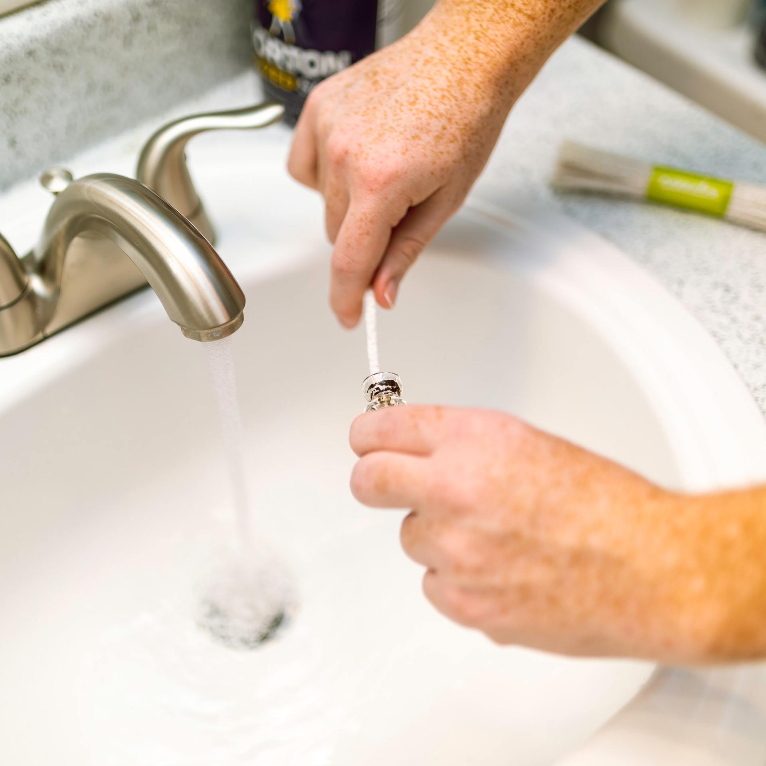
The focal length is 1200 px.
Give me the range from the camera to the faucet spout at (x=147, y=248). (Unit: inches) about 20.6 in
